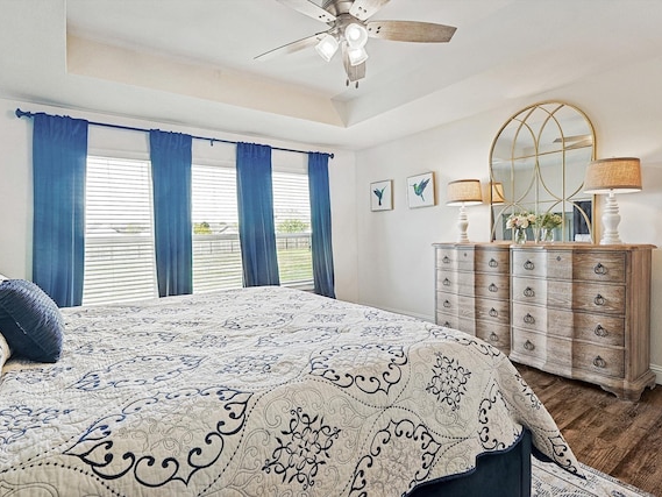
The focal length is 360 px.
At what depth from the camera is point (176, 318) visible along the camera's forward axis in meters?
1.82

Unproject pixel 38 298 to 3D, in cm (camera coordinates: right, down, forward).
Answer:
(-109, 19, 133)

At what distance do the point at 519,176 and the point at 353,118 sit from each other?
172cm

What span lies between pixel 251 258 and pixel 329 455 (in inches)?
127

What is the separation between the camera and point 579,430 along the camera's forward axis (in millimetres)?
2050

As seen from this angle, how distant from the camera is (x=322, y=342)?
1321 millimetres

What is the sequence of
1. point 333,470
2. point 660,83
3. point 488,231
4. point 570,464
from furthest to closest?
point 488,231 → point 660,83 → point 570,464 → point 333,470

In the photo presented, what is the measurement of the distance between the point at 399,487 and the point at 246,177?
3512 millimetres

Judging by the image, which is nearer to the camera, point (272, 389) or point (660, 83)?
point (272, 389)

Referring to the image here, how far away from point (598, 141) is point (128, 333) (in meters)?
3.42

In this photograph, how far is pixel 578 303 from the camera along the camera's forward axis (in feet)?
8.31

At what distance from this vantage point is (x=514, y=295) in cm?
289

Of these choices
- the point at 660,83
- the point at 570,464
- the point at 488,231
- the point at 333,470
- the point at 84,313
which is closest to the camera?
the point at 333,470

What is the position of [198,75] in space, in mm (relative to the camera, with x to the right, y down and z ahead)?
(-1123, -1465, 3023)

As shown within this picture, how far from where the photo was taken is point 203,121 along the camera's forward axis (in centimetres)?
358

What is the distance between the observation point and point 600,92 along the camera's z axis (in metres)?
2.80

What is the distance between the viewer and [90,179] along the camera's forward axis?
3218 mm

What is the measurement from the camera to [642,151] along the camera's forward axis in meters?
2.64

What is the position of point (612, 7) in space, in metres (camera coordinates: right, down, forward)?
(1.53, -1.31, 2.02)

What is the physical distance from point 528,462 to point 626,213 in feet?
7.43

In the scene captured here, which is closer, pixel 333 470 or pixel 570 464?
pixel 333 470

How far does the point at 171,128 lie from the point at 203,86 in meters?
0.81

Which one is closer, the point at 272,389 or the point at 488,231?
the point at 272,389
